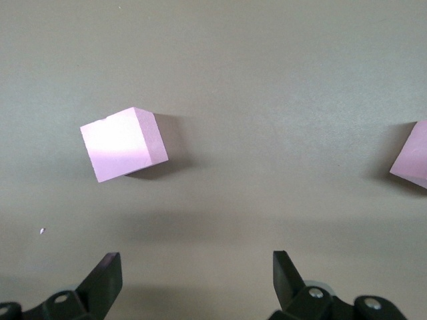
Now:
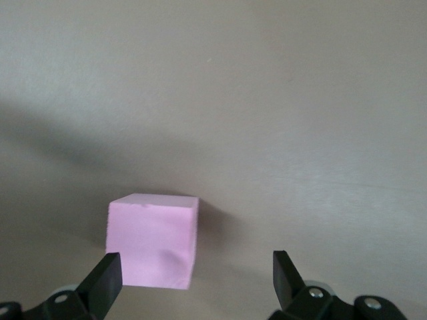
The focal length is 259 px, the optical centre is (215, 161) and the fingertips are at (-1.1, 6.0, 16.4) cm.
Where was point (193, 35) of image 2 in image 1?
out of view
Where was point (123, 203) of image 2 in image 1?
[88, 124]
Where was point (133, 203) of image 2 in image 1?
[95, 120]
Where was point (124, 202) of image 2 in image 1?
[89, 123]
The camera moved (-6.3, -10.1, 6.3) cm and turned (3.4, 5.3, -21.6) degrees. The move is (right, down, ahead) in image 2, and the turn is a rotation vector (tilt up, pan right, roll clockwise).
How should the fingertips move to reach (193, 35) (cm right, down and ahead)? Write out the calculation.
In image 1: out of view, so can't triangulate
Depth ≈ 24.4 cm
Right of the camera = (x - centre x) · depth / focal length = (193 - 215) · 24.4 / 259 = -2.1 cm
Down from the camera = (y - centre y) · depth / focal length = (35 - 161) · 24.4 / 259 = -11.9 cm
Offset = (right, down, depth) - fingertips = (-2.1, -11.9, 24.4) - (-1.1, 6.0, 16.4) = (-1.0, -17.9, 8.0) cm
Would the fingertips close on that exact spot? no
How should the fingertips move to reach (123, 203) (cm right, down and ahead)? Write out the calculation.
In image 1: (88, 124)
Lens distortion: small
Without the rotation = (88, 124) rotated by (-3.4, -5.3, 21.6) degrees = (80, 88)
Shift in y = 88 - 203 = -115 px
Pixels from centre = 88 - 161 = -73 px
Depth = (focal length · move down - pixels from centre · move ahead) / shift = (259 · (-10.1) - (-73) · 6.3) / (-115) = (-2615.9 - (-459.9)) / (-115) = -2156 / (-115) = 18.7 cm
Right of the camera = (x - centre x) · depth / focal length = (123 - 215) · 18.7 / 259 = -6.6 cm
Down from the camera = (y - centre y) · depth / focal length = (203 - 161) · 18.7 / 259 = 3.0 cm
Offset = (right, down, depth) - fingertips = (-6.6, 3.0, 18.7) - (-1.1, 6.0, 16.4) = (-5.5, -3.0, 2.3) cm
Would the fingertips close on that exact spot? no
